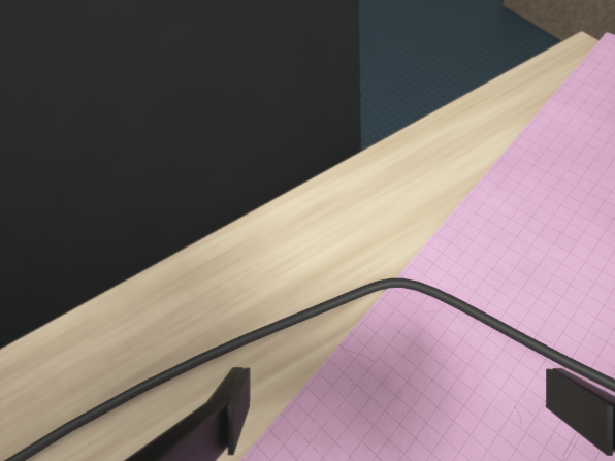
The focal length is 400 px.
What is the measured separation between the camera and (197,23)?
0.486 meters

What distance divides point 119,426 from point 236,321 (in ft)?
0.251

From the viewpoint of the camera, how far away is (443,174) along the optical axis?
0.841 ft

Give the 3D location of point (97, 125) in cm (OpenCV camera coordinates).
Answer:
(-27.1, -13.6, 51.8)

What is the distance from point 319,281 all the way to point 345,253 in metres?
0.023

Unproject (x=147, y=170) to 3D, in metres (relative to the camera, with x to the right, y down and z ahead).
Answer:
(-0.244, -0.091, 0.611)

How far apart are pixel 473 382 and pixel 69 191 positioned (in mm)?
576

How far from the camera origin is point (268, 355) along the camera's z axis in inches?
8.41

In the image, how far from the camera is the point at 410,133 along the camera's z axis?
27.7 cm

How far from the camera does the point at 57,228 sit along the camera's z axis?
60.6 cm

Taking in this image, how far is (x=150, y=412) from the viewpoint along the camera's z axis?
20.7 centimetres

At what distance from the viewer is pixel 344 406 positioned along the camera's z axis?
0.195 metres

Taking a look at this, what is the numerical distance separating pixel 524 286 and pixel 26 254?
67.4 centimetres

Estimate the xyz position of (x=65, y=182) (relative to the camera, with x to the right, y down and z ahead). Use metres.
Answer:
(-0.334, -0.067, 0.555)

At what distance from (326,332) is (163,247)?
2.024 ft

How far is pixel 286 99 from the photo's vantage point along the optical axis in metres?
0.647

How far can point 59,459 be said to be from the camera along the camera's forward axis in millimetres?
202
